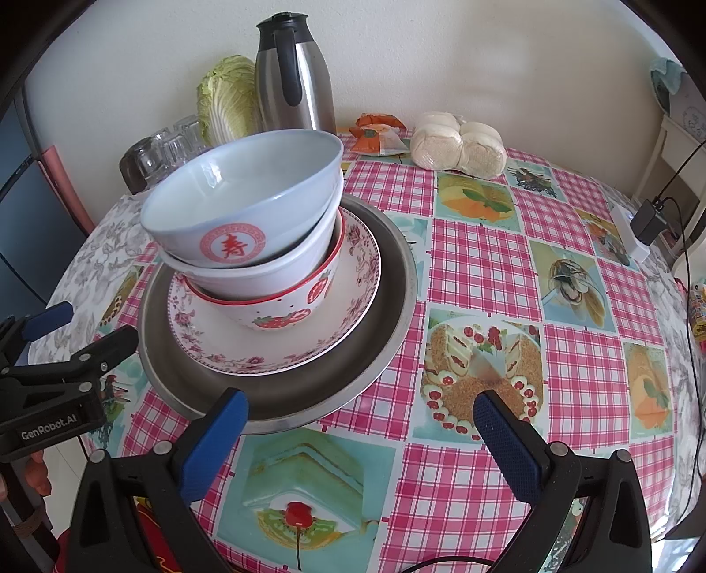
**How far does the white bowl at (265, 273) sit from the pale blue bowl at (247, 194)?**
73 mm

**How far away from the viewer does the pale blue bowl at (247, 194) sit?**
151 mm

**Could you figure out which of the orange packet at (375, 132) and the round metal pan at (388, 318) is farther away?**
the orange packet

**Length of the straight line joining the orange packet at (375, 132) and the floral plate at (353, 300)?**
315 mm

**What's the distance to the white bowl at (265, 273) from the camera position?**
115 mm

**Which has the lower depth value, the strawberry bowl at (287, 318) or the floral plate at (353, 300)?**
the strawberry bowl

